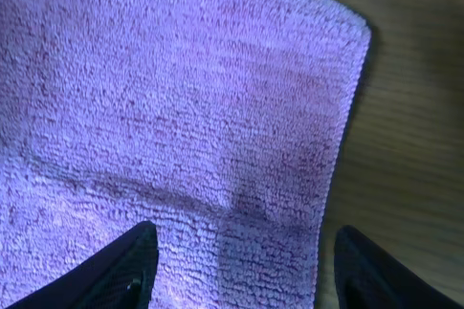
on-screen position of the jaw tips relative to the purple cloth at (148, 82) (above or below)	below
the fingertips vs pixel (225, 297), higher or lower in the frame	higher
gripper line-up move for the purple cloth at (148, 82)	5 centimetres left and 3 centimetres up
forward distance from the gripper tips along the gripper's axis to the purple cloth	7 centimetres
